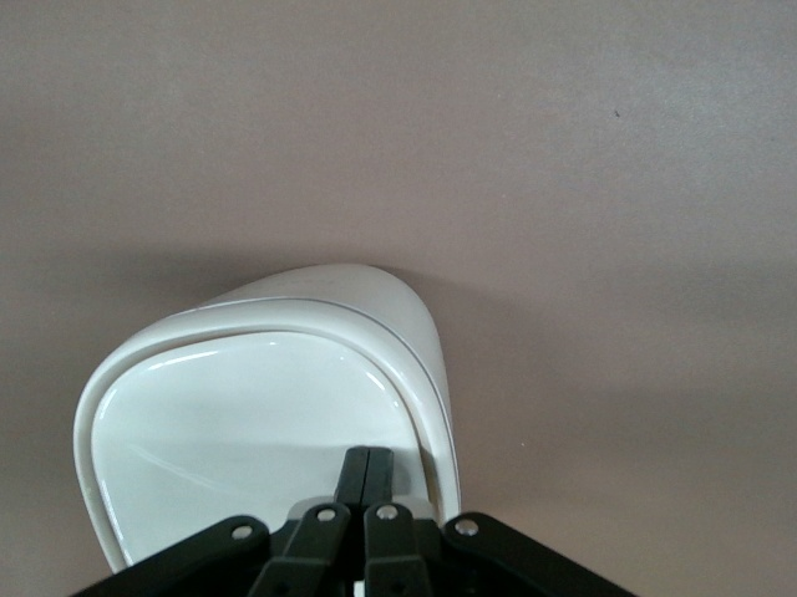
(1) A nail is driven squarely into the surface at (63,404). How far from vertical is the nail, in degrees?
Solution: about 0°
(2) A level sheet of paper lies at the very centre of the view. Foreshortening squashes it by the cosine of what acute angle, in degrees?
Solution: about 14°
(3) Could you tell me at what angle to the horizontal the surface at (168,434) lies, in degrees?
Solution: about 4°
